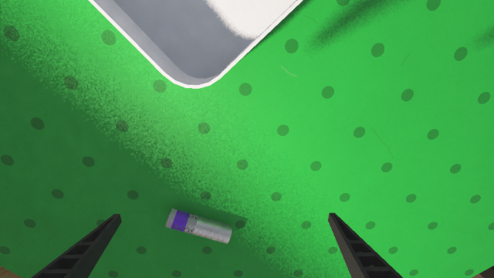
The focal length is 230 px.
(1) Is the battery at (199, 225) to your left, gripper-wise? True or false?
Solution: true
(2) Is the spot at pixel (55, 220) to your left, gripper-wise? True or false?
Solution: true
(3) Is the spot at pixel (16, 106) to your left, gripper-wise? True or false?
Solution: true
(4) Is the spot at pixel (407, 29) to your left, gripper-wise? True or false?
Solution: false
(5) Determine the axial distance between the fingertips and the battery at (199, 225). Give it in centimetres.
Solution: Roughly 8.6 cm ahead of the tips.
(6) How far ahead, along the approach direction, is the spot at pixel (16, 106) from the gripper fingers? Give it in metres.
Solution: Roughly 0.101 m ahead of the tips.
